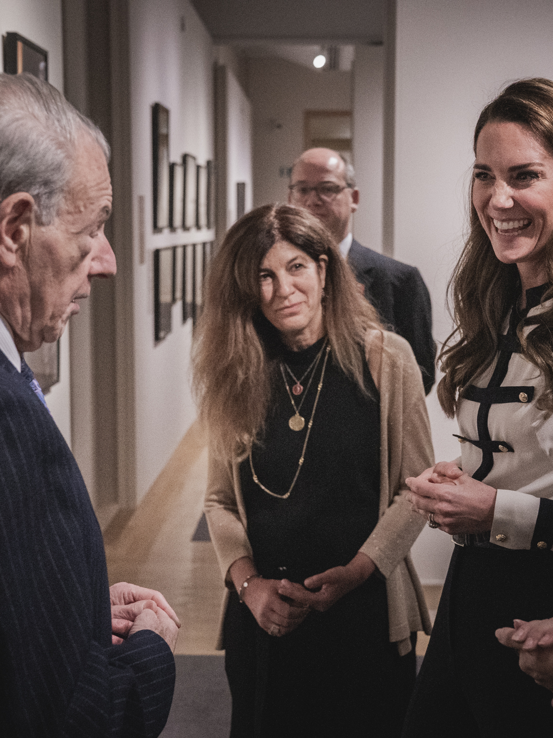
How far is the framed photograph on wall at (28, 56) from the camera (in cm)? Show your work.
Edge pixels: (6, 33), (47, 81)
Actual size ≈ 27.6 cm
Apparent size = √((47 - 6)² + (81 - 33)²) = 63 px
Focal length ≈ 900 px
Distance = focal length × actual size / apparent size = 900 × 27.6 / 63 = 394.3 cm
